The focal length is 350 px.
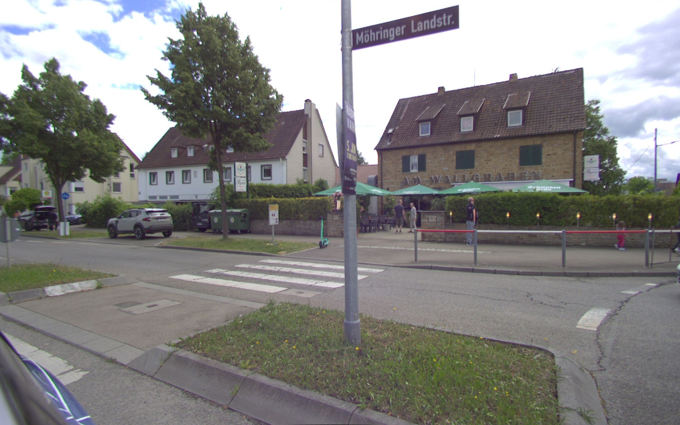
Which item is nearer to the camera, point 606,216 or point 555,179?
point 606,216

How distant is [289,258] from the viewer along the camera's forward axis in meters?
11.2

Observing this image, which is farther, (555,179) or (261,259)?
(555,179)

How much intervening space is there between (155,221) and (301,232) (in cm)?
778

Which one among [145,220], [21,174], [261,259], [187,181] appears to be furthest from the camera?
[21,174]

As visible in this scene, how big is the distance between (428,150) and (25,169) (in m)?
54.2

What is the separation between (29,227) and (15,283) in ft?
89.4

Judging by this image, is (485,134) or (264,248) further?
(485,134)

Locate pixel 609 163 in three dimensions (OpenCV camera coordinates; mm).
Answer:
(30303, -5178, 38925)

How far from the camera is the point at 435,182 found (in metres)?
28.8

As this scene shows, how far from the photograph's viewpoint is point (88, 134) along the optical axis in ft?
72.7

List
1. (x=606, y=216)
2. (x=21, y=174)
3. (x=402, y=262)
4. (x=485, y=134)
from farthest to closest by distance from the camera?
(x=21, y=174) > (x=485, y=134) > (x=606, y=216) > (x=402, y=262)

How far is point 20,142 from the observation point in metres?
21.7

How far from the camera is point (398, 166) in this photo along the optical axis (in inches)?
1199

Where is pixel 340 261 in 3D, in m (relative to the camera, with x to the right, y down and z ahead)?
(0.16, 1.44, 10.35)

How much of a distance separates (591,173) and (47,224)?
40.6 metres

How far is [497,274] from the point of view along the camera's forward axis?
8.31 meters

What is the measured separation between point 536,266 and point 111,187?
5167cm

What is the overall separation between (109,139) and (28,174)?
34423 mm

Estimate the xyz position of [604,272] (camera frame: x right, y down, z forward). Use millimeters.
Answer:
(6235, 1384, 8176)

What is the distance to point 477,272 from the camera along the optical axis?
28.1ft

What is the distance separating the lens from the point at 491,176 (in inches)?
1042

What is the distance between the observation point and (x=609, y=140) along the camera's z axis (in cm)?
3866
